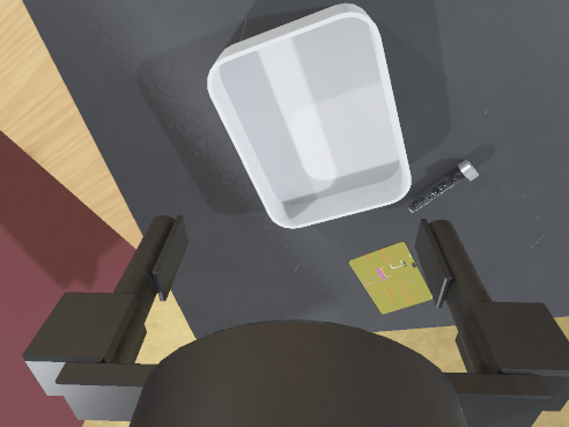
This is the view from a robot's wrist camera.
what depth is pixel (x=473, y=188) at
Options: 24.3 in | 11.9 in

11.9 in

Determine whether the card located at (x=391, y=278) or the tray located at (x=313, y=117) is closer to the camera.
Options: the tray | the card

the tray

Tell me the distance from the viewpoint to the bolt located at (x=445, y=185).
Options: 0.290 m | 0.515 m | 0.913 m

0.290 m

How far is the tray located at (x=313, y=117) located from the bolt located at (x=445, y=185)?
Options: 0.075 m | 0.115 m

0.115 m

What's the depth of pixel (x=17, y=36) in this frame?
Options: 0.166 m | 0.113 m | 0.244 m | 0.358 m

0.244 m

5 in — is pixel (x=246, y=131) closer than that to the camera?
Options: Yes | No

No

